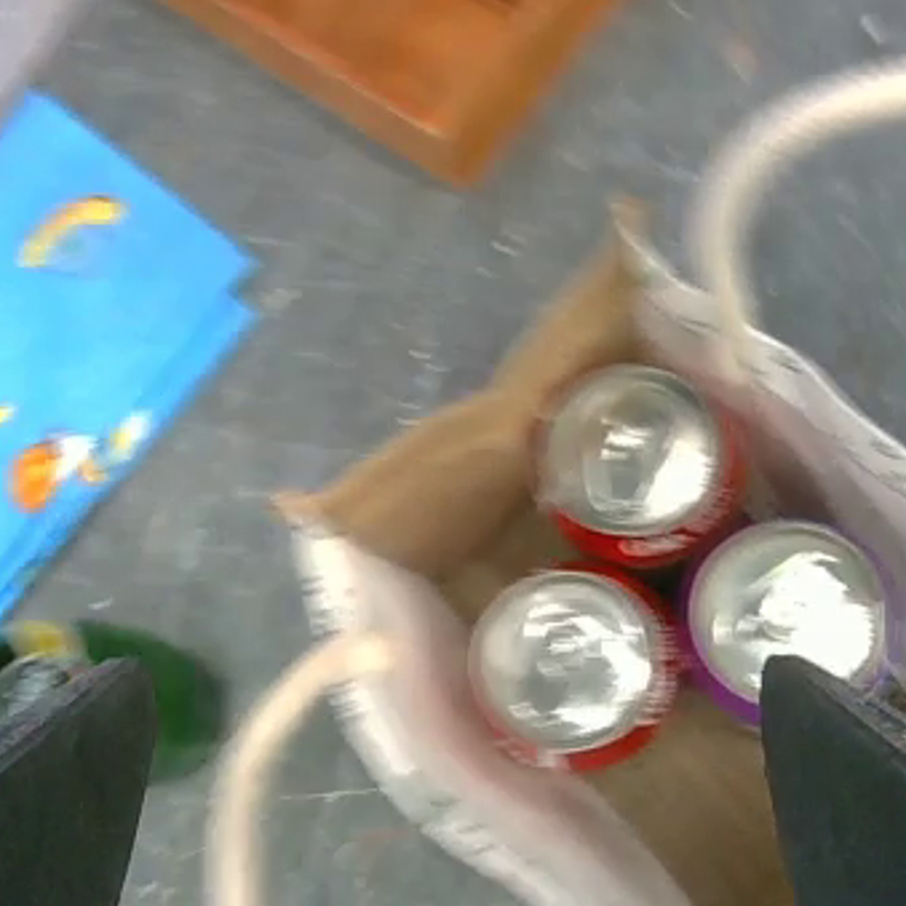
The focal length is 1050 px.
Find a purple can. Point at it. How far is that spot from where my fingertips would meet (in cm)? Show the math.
Where the fingertips would meet: at (451, 678), depth ≈ 14.9 cm
Purple can: at (787, 586), depth ≈ 30.2 cm
Ahead = object depth − fingertip depth = 30.2 − 14.9 = 15.3 cm
Right of the fingertips ≈ 9.5 cm
Down from the fingertips ≈ -0.7 cm
Straight-line distance = √(ahead² + right² + down²) = √(15.3² + 9.5² + (-0.7)²) = 18.0 cm
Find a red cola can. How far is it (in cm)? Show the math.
Location: (640, 458)
Opposite edges: (556, 408), (723, 533)
Apparent span = √((723 − 556)² + (533 − 408)²) = 209 px
Actual span ≈ 6.4 cm
Depth = focal length × actual span ÷ apparent span = 1050 × 6.4 ÷ 209 = 32.2 cm
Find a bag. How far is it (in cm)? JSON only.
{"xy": [418, 511], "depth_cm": 34.4}
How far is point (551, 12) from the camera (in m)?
0.445
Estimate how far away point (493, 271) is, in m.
0.472
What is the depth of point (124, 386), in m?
0.496
